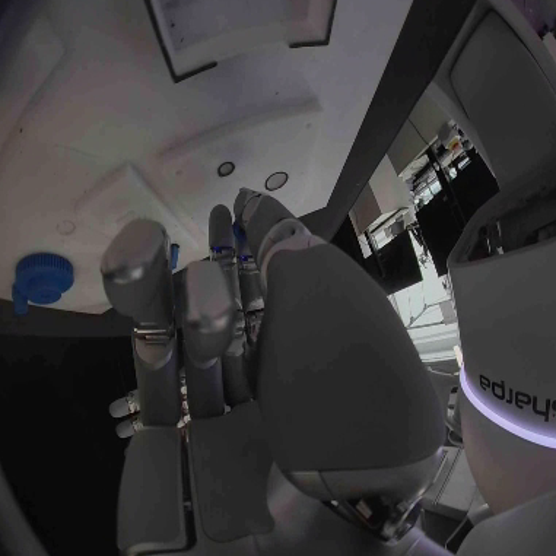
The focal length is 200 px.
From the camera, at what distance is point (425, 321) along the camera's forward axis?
129.67 inches

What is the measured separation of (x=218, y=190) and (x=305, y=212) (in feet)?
0.467

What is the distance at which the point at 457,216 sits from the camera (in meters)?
0.783

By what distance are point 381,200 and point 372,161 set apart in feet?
4.394

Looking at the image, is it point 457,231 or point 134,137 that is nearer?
point 134,137

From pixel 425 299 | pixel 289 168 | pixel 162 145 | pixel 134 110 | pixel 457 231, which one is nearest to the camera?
pixel 134 110

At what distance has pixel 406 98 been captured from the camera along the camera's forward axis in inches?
5.03

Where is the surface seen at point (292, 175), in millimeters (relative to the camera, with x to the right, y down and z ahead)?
(13, -75, 171)

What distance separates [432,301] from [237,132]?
13.937 feet

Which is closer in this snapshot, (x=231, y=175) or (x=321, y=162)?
(x=231, y=175)

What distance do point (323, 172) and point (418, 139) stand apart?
998 mm

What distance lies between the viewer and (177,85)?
71 millimetres

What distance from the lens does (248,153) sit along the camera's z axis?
0.126 metres

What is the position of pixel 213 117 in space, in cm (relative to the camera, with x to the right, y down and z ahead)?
(-3.8, -7.4, 9.6)

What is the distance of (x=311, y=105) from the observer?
11.1 centimetres

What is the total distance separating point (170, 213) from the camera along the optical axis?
0.481ft

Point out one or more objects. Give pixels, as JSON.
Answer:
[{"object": "knob", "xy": [41, 278]}]

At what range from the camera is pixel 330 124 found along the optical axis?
5.23 inches
